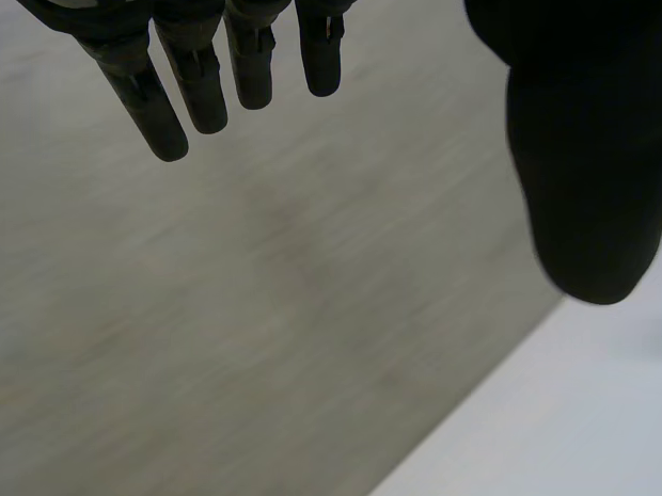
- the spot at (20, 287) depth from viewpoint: 53 cm
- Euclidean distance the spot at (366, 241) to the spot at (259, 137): 24 cm
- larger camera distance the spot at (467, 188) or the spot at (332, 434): the spot at (467, 188)
